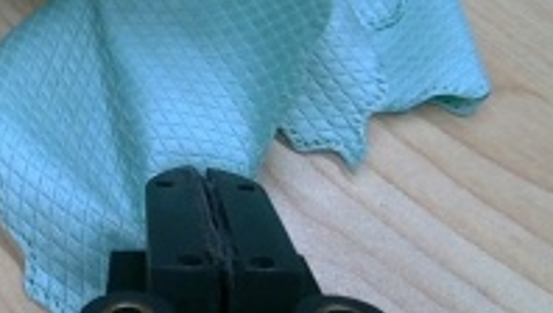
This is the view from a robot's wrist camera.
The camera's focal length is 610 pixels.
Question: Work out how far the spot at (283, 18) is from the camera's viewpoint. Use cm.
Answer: Depth: 13.6 centimeters.

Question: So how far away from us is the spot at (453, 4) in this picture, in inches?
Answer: About 6.5 inches from the camera.

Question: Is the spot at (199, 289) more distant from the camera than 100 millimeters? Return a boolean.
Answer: false

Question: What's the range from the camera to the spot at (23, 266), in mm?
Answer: 96 millimeters or so.

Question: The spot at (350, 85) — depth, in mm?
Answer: About 144 millimeters.

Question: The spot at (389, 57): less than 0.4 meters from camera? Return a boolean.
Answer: true

